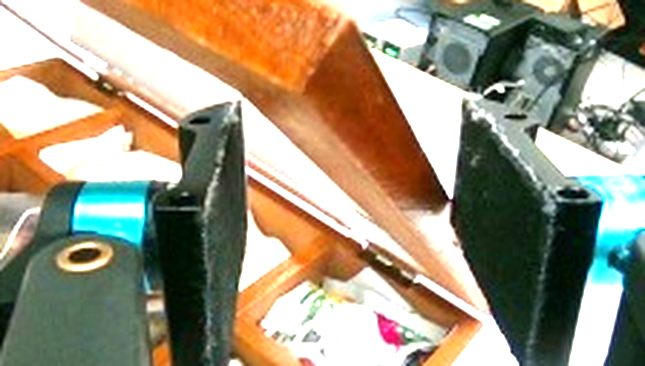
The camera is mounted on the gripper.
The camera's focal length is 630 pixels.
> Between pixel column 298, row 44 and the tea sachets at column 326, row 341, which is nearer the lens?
Pixel column 298, row 44 is closest.
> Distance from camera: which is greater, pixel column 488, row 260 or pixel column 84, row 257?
Pixel column 488, row 260.
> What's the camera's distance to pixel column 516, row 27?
Depth: 166.6 centimetres.
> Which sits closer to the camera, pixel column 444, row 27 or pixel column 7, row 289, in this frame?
Closer: pixel column 7, row 289
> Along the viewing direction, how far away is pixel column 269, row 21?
Somewhere near 6.6 centimetres.
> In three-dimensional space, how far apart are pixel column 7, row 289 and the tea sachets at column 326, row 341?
They're about 14.0 centimetres apart.
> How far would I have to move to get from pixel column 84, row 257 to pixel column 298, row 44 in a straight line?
Around 3.5 centimetres, point to point.
